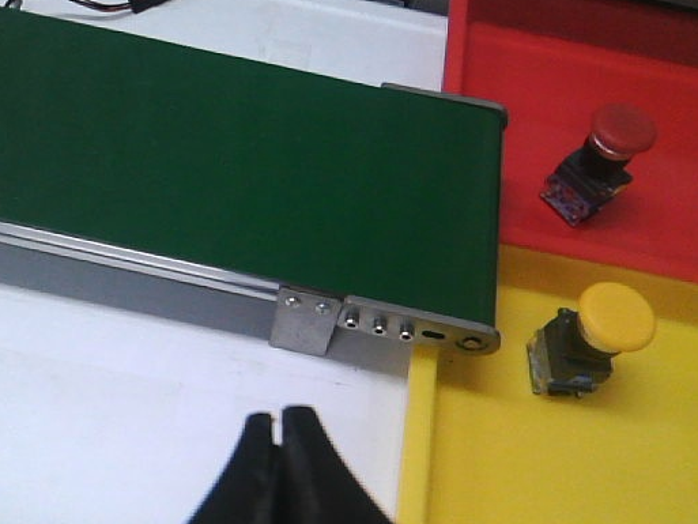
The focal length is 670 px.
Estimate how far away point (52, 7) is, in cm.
51.6
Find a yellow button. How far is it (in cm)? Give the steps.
Position in the image: (619, 323)
Endpoints: (580, 317), (653, 317)
Size in the image = 653 - 580 = 73 px
Real size ≈ 3.6 cm
Distance = focal length × real size / size in the image = 670 × 3.6 / 73 = 33.0 cm
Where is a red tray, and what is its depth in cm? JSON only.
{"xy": [549, 51], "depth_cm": 54.1}
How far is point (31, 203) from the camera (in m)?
0.346
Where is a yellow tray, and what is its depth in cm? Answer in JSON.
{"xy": [568, 506], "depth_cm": 35.9}
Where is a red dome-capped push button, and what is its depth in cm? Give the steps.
Position in the image: (622, 131)
Endpoints: (592, 131), (656, 131)
Size in the image = 656 - 592 = 64 px
Real size ≈ 3.6 cm
Distance = focal length × real size / size in the image = 670 × 3.6 / 64 = 37.7 cm
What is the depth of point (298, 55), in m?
0.516
